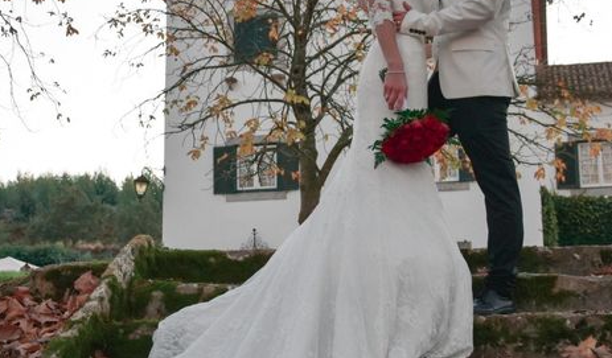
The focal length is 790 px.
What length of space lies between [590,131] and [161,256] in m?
6.97

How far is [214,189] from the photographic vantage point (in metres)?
21.7

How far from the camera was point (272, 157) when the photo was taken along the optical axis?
1363 centimetres

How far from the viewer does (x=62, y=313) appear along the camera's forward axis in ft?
16.9

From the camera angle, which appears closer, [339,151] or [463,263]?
[463,263]

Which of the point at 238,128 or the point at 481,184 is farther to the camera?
the point at 238,128

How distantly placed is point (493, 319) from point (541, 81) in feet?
28.8

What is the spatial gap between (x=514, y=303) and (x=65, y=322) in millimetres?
2411

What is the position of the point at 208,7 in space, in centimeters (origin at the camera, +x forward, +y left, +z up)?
(1537, 187, 333)

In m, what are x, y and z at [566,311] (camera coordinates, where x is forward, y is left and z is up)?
(4.29, -1.43, -0.72)

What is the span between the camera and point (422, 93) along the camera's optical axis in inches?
160

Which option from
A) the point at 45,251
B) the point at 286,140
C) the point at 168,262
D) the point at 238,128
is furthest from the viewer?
the point at 45,251

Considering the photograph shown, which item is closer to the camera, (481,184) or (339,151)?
(481,184)

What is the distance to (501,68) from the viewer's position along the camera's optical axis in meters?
4.02

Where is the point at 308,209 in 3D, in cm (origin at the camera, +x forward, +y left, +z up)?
(1224, -6, -46)

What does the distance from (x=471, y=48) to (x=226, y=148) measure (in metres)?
17.2

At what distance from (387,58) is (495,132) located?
67 centimetres

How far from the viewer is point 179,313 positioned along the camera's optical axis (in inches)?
166

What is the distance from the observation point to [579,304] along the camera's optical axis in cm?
434

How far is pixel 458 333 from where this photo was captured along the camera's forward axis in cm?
372

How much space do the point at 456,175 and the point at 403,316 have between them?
55.7 feet

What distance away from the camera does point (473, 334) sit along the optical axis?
3942 millimetres

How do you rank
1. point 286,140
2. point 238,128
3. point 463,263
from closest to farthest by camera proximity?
point 463,263 → point 286,140 → point 238,128
